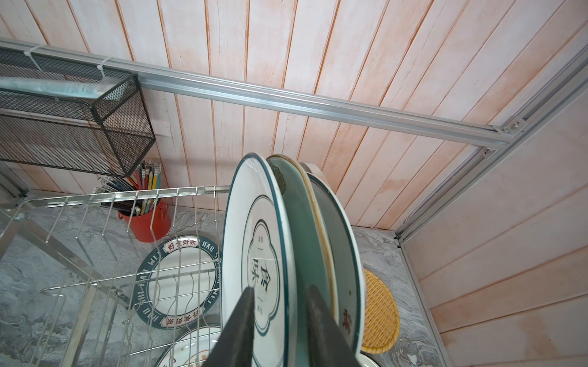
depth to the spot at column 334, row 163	0.541 m.
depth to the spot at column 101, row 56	0.369 m.
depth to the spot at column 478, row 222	0.496 m.
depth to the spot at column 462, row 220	0.533 m.
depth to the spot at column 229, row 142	0.502 m.
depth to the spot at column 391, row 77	0.393 m.
